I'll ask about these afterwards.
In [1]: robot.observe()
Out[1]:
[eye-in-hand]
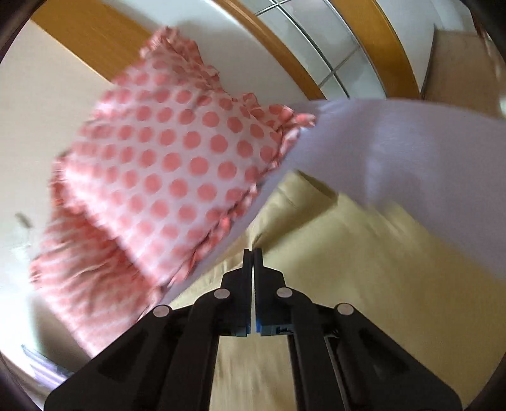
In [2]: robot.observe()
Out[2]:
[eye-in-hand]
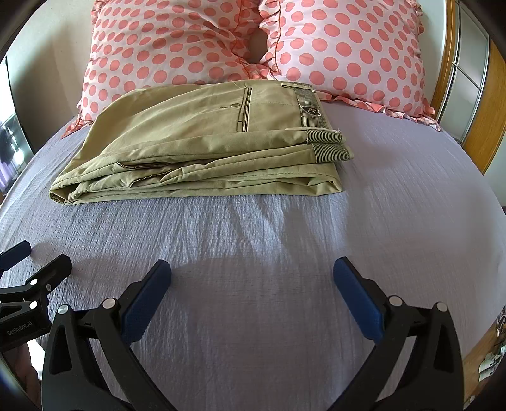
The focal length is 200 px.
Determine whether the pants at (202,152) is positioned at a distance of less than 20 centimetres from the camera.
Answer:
Yes.
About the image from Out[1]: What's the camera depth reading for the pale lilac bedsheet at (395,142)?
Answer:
17.6 centimetres.
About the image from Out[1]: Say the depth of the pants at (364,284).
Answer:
10.7 centimetres.
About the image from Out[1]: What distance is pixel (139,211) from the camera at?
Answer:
26.9 centimetres.
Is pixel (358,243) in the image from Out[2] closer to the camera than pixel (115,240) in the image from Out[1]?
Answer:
Yes.
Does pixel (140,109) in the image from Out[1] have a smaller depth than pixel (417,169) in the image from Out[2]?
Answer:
No.
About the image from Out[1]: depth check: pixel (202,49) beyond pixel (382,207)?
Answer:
Yes.
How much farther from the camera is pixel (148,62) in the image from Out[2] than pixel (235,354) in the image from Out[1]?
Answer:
10.5 centimetres.
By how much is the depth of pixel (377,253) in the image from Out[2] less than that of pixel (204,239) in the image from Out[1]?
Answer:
20.6 centimetres.
